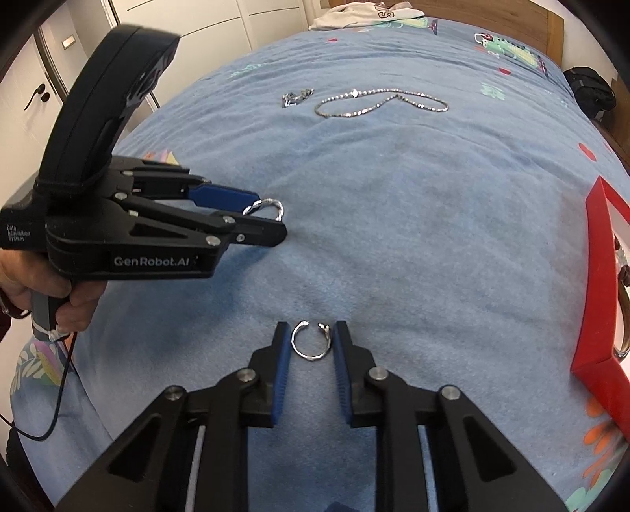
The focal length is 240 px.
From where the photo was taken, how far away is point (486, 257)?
0.11 meters

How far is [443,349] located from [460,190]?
0.11m

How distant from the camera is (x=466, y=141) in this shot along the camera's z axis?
0.16 meters

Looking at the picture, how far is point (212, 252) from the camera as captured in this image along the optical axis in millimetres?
97

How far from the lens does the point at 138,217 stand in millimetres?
83

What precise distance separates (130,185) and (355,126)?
188 millimetres

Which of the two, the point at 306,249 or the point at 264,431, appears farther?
the point at 306,249

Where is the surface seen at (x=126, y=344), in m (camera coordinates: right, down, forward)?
(-0.137, 0.059, 0.135)

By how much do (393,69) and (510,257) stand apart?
356 millimetres

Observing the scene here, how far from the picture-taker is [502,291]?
10.0 centimetres

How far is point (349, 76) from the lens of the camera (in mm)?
272

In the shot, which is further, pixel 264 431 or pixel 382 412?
pixel 264 431

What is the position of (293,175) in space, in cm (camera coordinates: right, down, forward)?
(-1.4, -6.9, 17.9)

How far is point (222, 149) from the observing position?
0.734 feet

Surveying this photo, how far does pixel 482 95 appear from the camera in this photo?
22.1 centimetres

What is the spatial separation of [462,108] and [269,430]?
13.41 inches

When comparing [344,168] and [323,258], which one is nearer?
[323,258]

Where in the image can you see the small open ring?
(311, 343)
